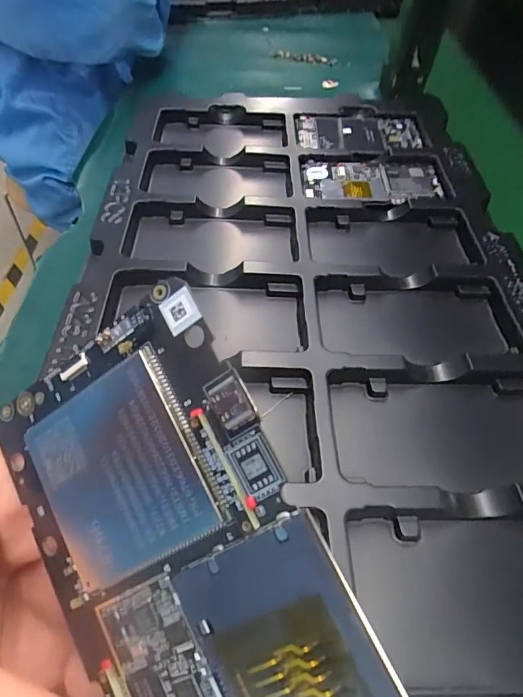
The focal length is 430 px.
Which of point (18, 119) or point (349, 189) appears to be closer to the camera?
point (349, 189)

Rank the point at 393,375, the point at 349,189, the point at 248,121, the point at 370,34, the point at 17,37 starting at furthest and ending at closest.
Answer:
the point at 370,34 > the point at 17,37 > the point at 248,121 > the point at 349,189 > the point at 393,375

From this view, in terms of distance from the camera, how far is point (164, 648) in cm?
9.2

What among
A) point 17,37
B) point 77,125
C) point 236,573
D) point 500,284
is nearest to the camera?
point 236,573

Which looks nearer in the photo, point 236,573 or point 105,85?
point 236,573

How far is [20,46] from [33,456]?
65.7cm

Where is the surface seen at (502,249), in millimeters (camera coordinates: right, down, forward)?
(188, -77, 336)

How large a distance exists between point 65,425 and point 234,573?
2.05 inches

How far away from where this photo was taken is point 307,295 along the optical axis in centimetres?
30.6

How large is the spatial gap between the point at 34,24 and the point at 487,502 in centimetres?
67.1

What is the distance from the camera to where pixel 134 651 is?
94mm

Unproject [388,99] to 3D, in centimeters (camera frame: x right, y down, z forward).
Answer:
(14.4, -28.2, 48.8)

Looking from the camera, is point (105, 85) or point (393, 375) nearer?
point (393, 375)

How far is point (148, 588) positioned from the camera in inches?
3.69

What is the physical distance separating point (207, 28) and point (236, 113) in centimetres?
36.5

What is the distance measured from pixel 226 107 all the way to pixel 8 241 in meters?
1.168

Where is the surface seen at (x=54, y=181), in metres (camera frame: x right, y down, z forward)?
(-0.334, -0.269, 0.694)

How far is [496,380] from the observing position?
270mm

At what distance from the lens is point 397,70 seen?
49.9 cm

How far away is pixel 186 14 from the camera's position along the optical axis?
0.717 meters

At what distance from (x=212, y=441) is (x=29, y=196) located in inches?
32.83

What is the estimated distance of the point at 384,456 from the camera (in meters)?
0.279

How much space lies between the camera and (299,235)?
1.137ft
